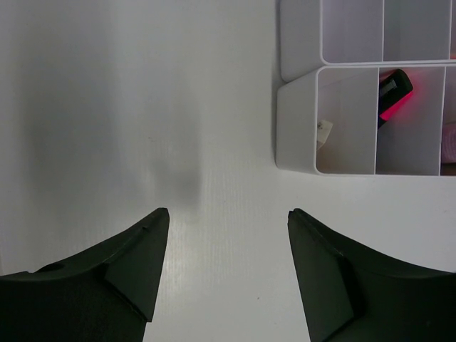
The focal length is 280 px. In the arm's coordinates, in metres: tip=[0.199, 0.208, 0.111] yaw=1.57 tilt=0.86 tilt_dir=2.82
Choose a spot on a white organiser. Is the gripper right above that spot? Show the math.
White organiser: at (339, 95)
Where the gripper would land: (181, 189)
Offset right in the image ≈ 0.150 m
Offset up in the image ≈ 0.093 m
Image right, in the arm's axes = (cos(yaw), sin(yaw)) = (cos(1.57), sin(1.57)) = (0.001, 1.000)
Image up, in the arm's axes = (-sin(yaw), cos(yaw)) = (-1.000, 0.001)
Move = offset right × image right + offset up × image up = 0.150 × (0.001, 1.000) + 0.093 × (-1.000, 0.001) = (-0.093, 0.150) m
Goal = tip + move = (0.199, 0.208) + (-0.093, 0.150) = (0.106, 0.358) m
Length of the move = √((-0.093)² + 0.150²) = 0.176 m
Lined up (within 0.02 m)? 0.176 ≥ 0.02, so no
